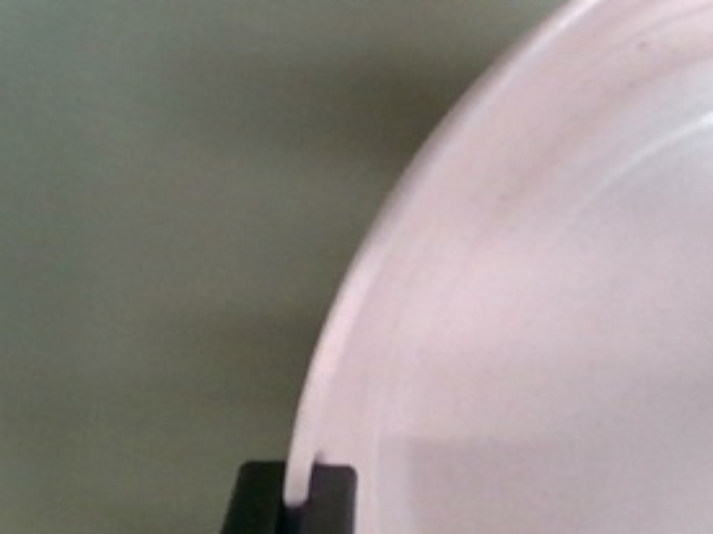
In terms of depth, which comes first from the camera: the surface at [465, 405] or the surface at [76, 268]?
surface at [465, 405]

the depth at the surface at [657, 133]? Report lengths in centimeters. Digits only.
16.8

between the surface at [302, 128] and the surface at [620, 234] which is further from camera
surface at [302, 128]

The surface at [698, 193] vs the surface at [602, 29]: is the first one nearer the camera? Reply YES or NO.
NO

